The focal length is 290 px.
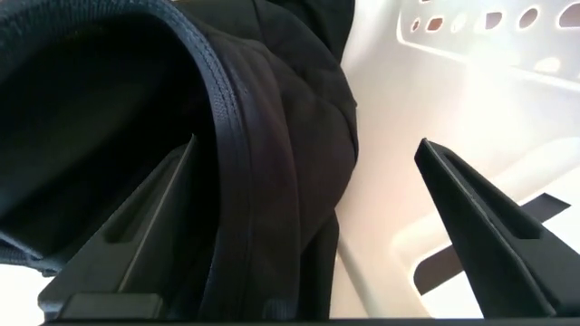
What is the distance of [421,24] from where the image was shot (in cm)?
31.8

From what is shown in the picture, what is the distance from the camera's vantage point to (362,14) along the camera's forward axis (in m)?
0.363

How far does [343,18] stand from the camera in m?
0.357

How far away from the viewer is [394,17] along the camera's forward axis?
34.6 cm
